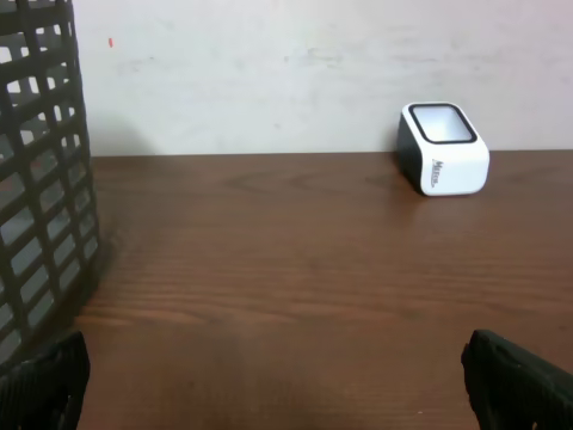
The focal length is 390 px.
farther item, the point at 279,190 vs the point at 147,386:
the point at 279,190
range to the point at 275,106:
59cm
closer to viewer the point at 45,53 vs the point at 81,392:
the point at 81,392
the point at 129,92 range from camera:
57cm
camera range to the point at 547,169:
58cm
